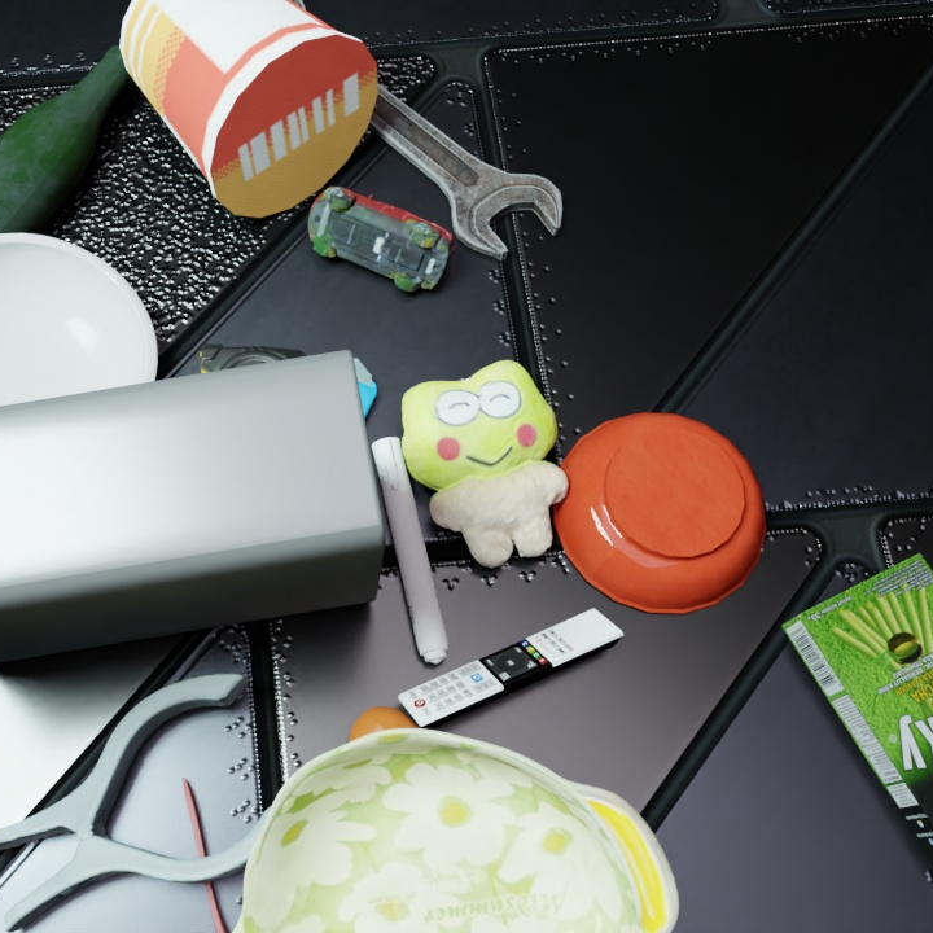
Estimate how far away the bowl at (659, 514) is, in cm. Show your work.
Opposite edges: (553, 514), (765, 514)
True size across the view ≈ 12.0 cm
Size in pixels = 765 − 553 = 212 px
Focal length ≈ 1190 px
Depth = focal length × true size / size in pixels = 1190 × 12.0 / 212 = 67.4 cm
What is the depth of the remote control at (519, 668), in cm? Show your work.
Opposite edges: (406, 712), (610, 622)
True size across the view ≈ 12.0 cm
Size in pixels = √((610 − 406)² + (712 − 622)²) = 223 px
Depth = focal length × true size / size in pixels = 1190 × 12.0 / 223 = 64.0 cm
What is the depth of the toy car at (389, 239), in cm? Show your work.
Opposite edges: (309, 210), (446, 269)
True size across the view ≈ 9.1 cm
Size in pixels = √((446 − 309)² + (269 − 210)²) = 149 px
Depth = focal length × true size / size in pixels = 1190 × 9.1 / 149 = 72.7 cm
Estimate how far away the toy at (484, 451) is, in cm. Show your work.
Opposite edges: (486, 365), (540, 556)
True size across the view ≈ 11.3 cm
Size in pixels = √((540 − 486)² + (556 − 365)²) = 198 px
Depth = focal length × true size / size in pixels = 1190 × 11.3 / 198 = 67.9 cm
